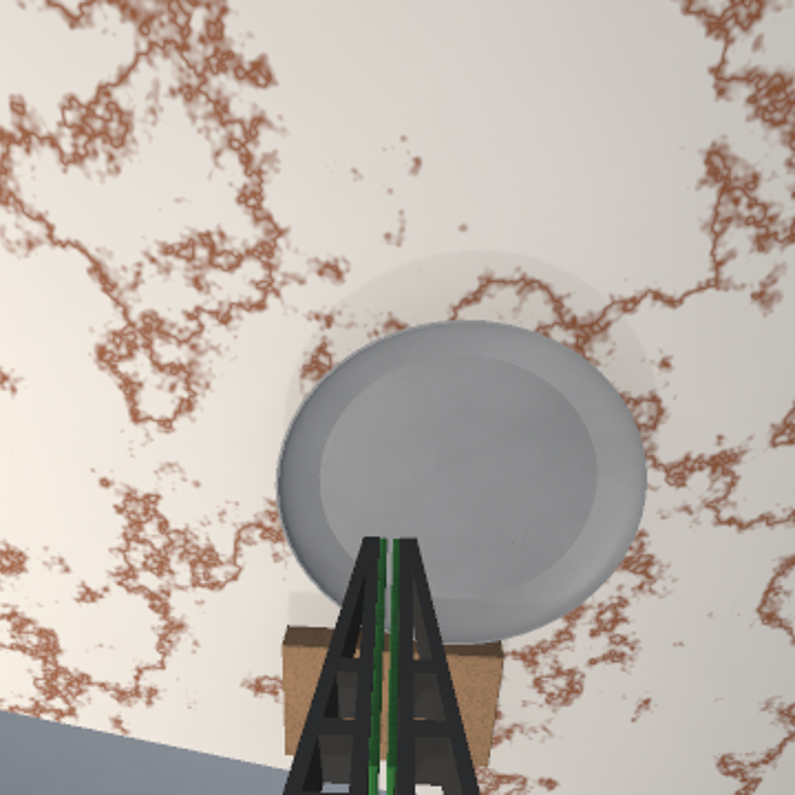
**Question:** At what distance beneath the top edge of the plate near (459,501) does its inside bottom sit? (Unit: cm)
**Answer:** 1.1

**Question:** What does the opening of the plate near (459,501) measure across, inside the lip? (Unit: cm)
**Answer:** 15.6

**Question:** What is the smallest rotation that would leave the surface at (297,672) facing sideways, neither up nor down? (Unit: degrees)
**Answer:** 90

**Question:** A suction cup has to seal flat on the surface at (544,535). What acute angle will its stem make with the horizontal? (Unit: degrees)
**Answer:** 90

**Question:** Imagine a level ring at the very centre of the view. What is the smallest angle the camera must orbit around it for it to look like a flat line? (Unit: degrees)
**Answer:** 69

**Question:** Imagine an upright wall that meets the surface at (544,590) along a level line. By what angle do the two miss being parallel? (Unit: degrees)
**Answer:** 62

